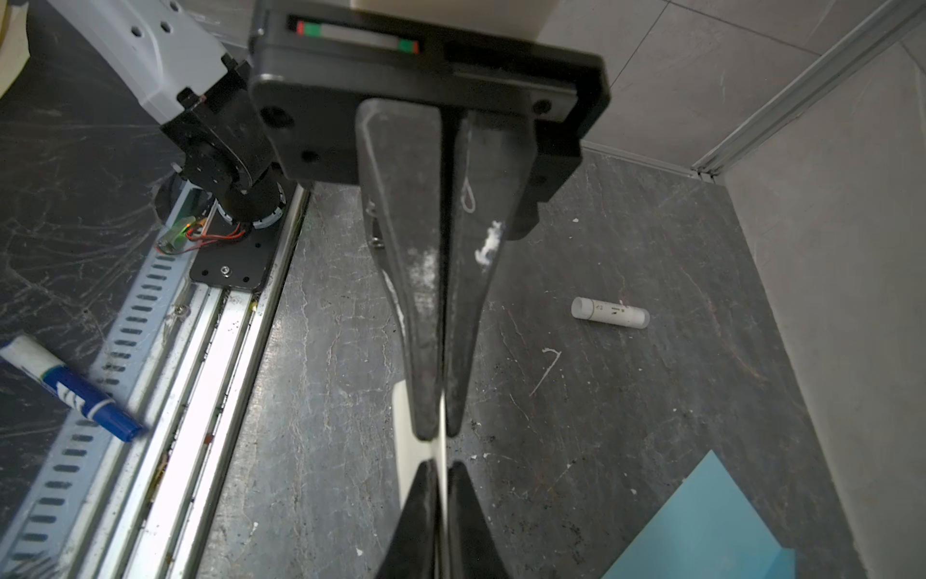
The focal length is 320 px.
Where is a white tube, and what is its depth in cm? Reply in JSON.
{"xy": [610, 312], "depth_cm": 41.0}
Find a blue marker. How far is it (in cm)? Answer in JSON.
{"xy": [75, 396], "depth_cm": 26.5}
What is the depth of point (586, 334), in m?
0.418
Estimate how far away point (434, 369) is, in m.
0.087
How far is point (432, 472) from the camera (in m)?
0.086
